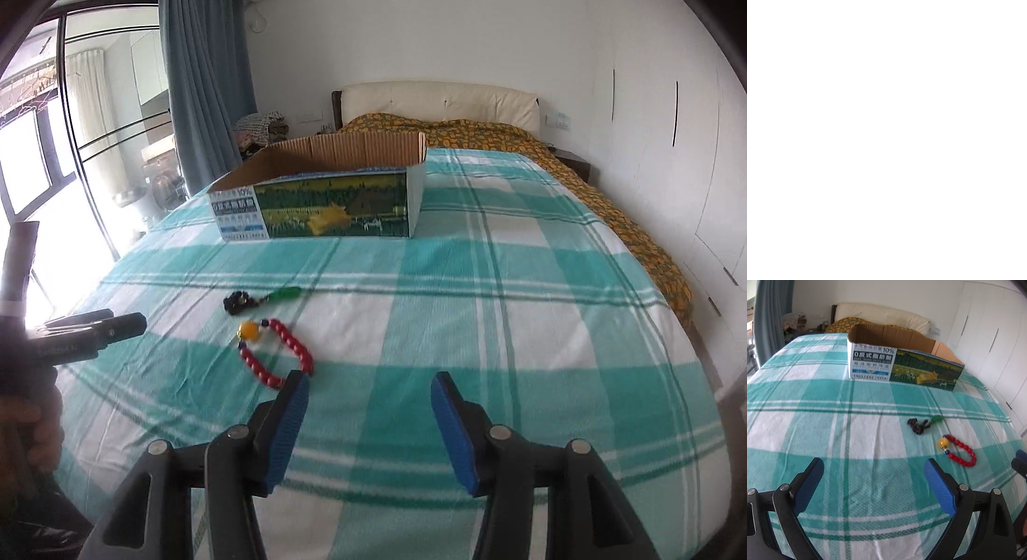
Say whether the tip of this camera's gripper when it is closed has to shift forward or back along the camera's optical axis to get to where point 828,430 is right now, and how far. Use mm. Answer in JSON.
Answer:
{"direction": "forward", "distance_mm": 39}

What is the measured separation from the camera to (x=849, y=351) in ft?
0.74

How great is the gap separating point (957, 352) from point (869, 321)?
5.756 ft

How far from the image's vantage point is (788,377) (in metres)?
0.23

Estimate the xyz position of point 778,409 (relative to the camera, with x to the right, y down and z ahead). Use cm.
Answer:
(-18.0, -2.0, 16.8)

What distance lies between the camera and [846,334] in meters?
0.54

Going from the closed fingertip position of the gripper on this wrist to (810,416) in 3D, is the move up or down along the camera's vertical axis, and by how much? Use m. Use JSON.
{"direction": "up", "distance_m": 0.043}

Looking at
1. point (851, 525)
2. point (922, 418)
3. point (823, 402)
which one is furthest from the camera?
point (922, 418)

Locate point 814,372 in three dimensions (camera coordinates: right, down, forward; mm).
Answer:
(-160, -108, 255)

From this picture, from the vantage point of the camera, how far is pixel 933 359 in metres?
0.25

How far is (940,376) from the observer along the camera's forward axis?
28.8 cm

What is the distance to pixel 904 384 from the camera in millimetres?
291

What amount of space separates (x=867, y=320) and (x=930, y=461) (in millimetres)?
2312

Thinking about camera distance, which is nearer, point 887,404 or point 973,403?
point 887,404

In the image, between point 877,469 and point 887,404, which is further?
point 887,404

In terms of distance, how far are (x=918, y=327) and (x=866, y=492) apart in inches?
102.22

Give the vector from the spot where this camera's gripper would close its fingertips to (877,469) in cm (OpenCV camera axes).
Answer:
(0.3, 2.0, 2.0)

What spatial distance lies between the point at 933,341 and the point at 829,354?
1.151ft

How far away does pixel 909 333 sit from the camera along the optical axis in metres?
0.37

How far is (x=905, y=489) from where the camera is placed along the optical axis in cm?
13.9

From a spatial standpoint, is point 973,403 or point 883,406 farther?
point 973,403

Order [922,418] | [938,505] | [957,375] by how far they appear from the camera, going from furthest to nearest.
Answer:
[957,375]
[922,418]
[938,505]

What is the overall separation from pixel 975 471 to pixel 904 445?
13.5 centimetres

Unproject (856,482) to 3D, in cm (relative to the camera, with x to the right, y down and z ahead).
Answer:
(-3.3, 6.8, 13.2)

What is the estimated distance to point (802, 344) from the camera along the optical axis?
0.39 metres

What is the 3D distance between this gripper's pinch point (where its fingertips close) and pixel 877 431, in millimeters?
62

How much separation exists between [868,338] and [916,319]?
7.257ft
